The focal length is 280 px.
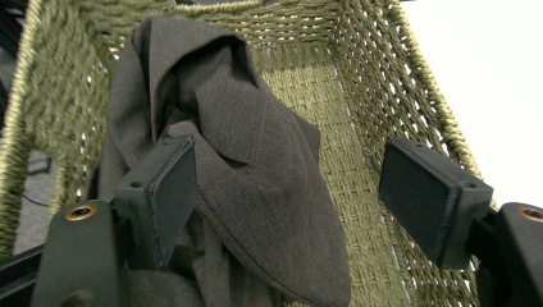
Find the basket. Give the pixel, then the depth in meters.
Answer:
(384, 96), 0.231 meters

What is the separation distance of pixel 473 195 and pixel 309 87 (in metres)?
0.245

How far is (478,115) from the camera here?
30.9cm

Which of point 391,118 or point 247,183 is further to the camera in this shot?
point 391,118

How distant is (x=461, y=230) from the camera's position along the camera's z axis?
76mm

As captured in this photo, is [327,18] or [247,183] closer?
[247,183]

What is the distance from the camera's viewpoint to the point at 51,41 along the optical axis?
20.2 centimetres

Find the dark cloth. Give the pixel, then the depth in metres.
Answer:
[256, 159], 0.159 metres

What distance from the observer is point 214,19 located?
26.5cm

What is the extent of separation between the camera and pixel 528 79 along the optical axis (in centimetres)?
33.4

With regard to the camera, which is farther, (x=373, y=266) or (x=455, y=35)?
(x=455, y=35)

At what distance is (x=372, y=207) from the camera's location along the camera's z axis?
0.837ft

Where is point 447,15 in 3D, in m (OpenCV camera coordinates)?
(0.238, -0.184, 0.368)

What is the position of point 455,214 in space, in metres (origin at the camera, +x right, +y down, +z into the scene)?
(0.050, 0.017, 0.075)

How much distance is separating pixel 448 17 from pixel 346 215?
0.316 meters

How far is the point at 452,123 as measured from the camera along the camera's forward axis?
0.169 metres

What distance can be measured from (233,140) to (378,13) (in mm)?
168

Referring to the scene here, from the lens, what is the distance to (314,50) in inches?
12.59

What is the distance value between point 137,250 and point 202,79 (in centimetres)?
12.0
